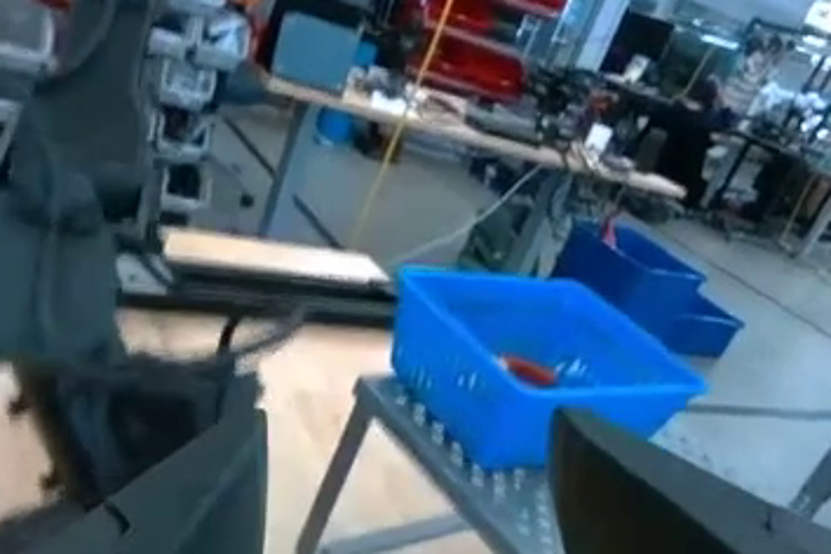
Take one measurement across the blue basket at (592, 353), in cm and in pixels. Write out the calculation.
True span ≈ 16.8 cm
Edges: (393, 363), (704, 388)
Apparent span = √((704 - 393)² + (388 - 363)²) = 312 px
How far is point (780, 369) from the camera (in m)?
3.593
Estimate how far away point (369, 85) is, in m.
2.491
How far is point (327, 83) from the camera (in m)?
2.229
